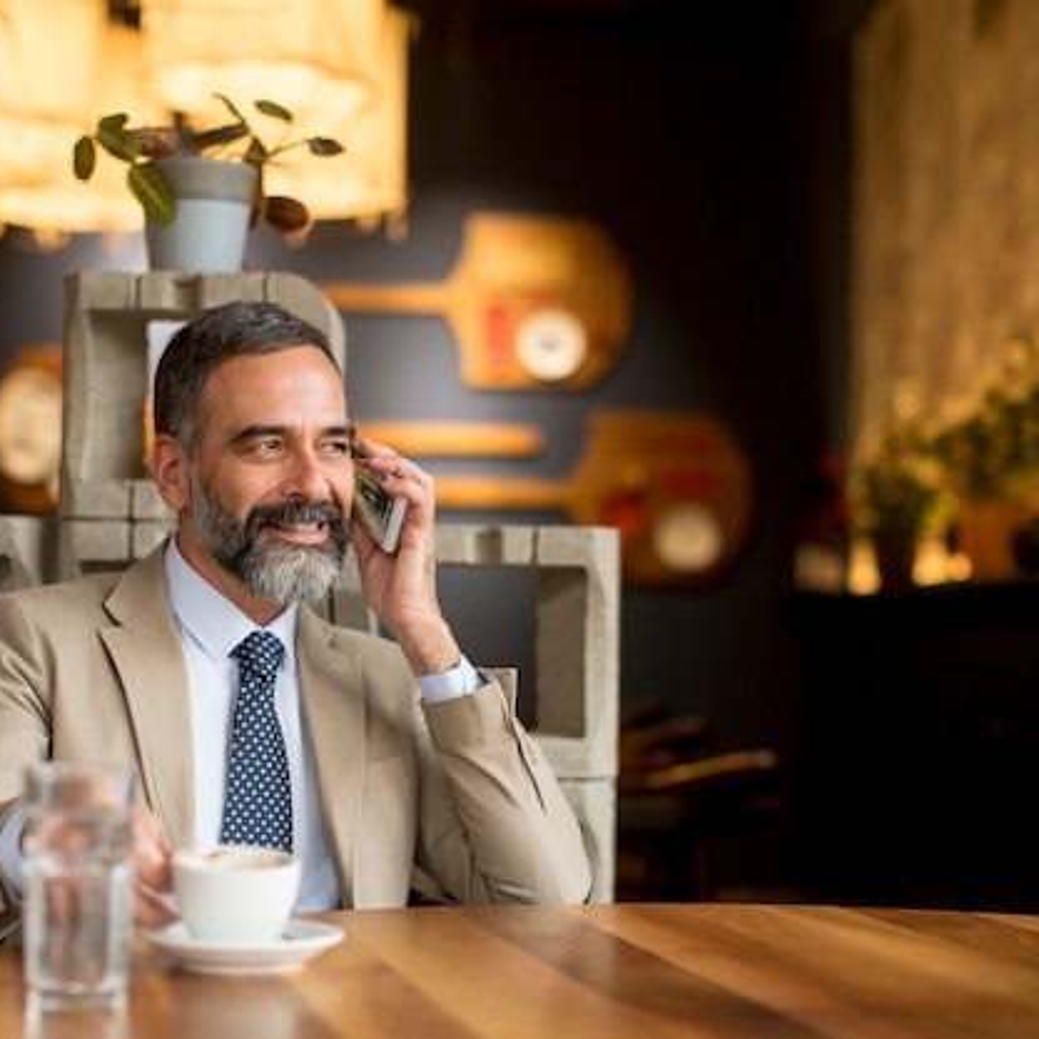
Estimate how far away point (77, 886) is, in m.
1.460
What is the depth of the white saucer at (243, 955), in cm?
158.9
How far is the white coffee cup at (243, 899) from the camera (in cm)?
160.8
